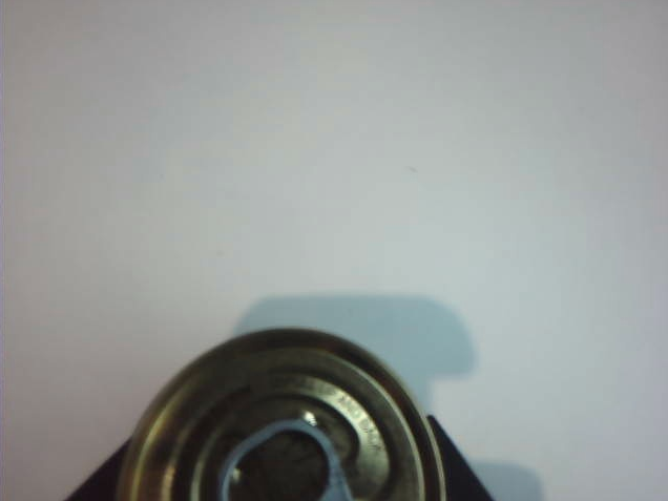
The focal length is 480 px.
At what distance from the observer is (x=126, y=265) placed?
19.0 centimetres

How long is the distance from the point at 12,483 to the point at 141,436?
0.361 feet

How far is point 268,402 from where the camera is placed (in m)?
0.09

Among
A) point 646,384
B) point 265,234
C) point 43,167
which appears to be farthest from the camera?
point 43,167

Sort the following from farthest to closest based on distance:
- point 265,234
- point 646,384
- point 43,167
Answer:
1. point 43,167
2. point 265,234
3. point 646,384

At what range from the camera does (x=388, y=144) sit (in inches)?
7.99

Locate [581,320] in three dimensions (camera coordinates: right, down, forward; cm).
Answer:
(8.5, 2.4, 16.4)

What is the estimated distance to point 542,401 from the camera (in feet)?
0.51

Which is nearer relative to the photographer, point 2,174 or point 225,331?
point 225,331

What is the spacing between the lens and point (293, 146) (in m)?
0.21

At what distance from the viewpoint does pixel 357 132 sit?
0.21m

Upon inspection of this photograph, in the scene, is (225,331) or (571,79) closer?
(225,331)

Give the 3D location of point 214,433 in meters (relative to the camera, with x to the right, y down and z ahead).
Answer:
(-0.021, 0.032, 0.084)

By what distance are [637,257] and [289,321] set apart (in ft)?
0.42

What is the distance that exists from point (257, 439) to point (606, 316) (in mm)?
134

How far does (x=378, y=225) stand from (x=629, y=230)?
0.09m

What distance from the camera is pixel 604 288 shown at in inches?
6.61

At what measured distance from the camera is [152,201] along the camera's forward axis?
202 millimetres

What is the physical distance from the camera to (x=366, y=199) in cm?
19.2

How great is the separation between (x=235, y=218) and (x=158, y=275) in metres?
0.04

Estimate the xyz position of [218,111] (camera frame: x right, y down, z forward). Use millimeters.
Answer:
(-53, -63, 220)

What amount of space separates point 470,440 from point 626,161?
0.413ft

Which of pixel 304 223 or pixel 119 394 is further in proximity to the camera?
pixel 304 223
